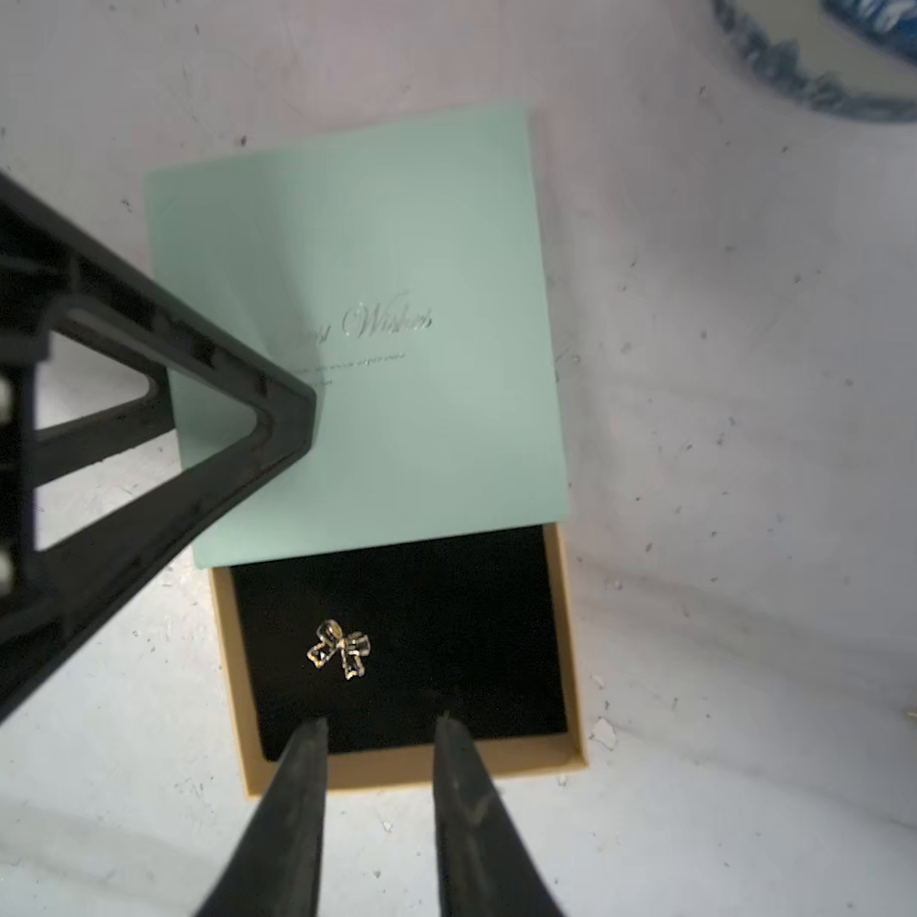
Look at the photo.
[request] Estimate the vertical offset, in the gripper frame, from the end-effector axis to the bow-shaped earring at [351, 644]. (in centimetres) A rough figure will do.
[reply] Down 3 centimetres.
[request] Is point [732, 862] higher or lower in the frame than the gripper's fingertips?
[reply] Lower.
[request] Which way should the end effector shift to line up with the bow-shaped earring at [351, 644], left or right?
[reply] Left.
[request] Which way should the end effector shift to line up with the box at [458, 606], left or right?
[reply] Right.
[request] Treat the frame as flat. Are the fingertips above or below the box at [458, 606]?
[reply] Below.
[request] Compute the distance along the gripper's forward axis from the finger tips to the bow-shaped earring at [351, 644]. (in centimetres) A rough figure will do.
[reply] 5 centimetres.
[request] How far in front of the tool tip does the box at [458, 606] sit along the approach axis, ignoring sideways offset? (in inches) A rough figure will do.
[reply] 2 inches.
